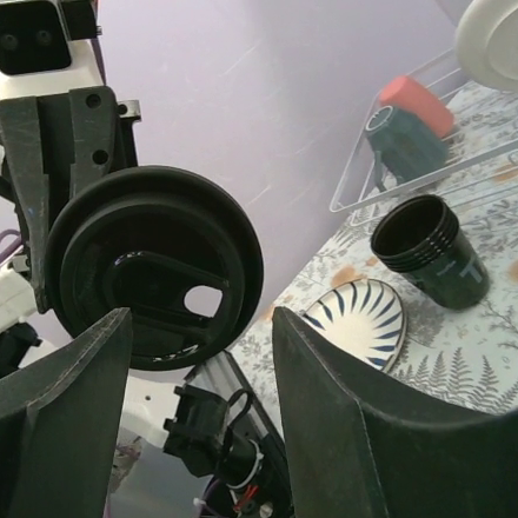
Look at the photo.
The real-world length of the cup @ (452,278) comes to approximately 13.5 centimeters.
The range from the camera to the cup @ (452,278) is 48.5 centimeters.
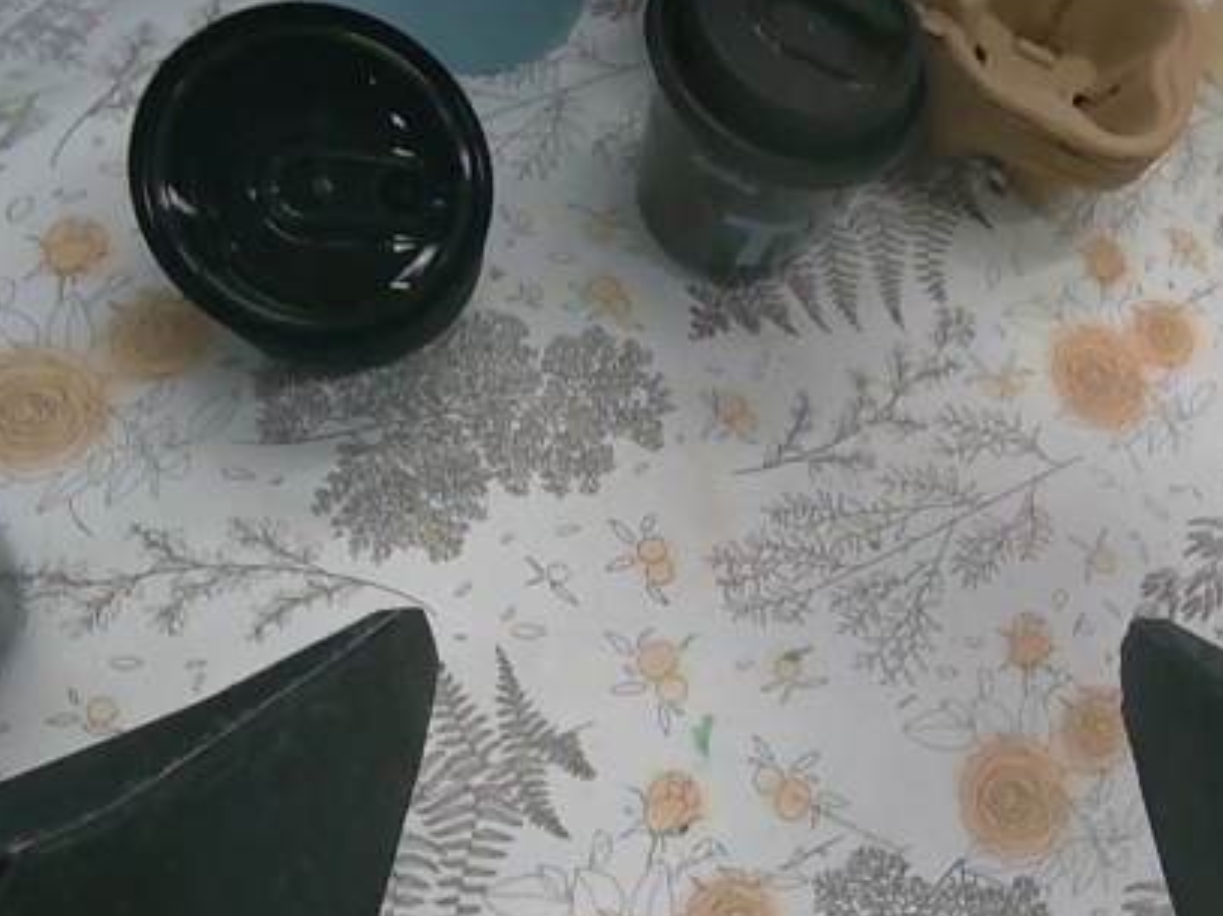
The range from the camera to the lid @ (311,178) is 31.7 centimeters.
